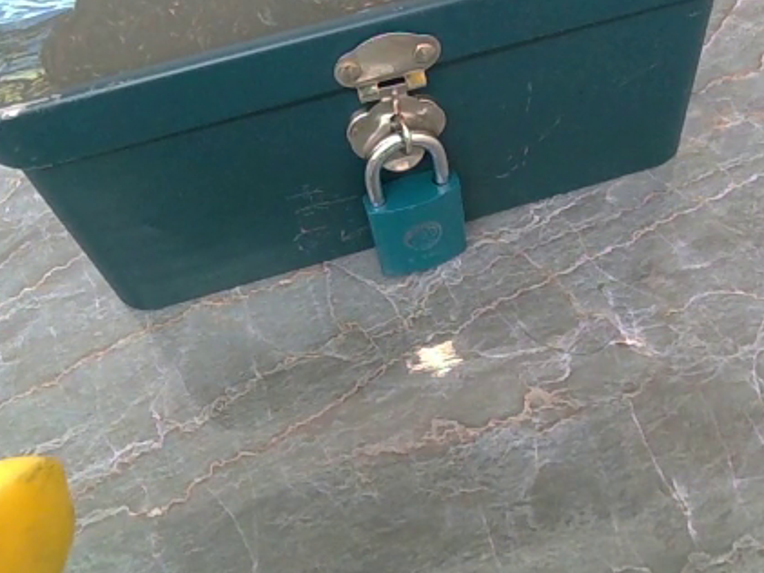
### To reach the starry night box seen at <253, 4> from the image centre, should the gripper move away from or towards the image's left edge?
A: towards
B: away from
A

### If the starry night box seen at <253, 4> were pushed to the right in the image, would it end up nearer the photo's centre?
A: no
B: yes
B

